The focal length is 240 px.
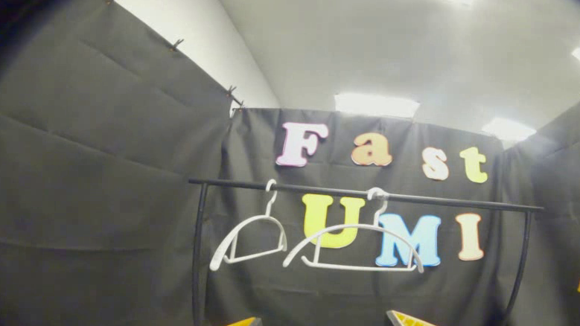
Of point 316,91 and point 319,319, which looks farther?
point 316,91

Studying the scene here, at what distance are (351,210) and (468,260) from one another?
0.750m

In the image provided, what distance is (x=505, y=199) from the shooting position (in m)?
0.993

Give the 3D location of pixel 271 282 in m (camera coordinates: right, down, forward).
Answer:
(-0.104, 0.637, 0.999)

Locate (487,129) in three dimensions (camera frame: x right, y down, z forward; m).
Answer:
(3.104, -0.776, 2.835)

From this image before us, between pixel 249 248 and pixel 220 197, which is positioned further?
pixel 220 197

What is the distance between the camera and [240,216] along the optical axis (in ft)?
3.983

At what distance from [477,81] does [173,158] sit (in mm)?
3107

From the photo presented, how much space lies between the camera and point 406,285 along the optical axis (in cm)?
91.0

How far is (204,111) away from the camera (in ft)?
4.270

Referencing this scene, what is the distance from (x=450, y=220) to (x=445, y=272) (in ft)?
1.085

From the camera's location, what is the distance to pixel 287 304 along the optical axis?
932mm

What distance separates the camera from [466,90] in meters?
2.269

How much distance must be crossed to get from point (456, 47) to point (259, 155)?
2241 mm

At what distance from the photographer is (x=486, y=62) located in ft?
5.487

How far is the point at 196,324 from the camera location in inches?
20.07

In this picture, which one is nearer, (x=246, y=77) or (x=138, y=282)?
(x=138, y=282)

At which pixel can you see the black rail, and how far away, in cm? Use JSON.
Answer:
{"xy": [361, 193], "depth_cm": 50.1}
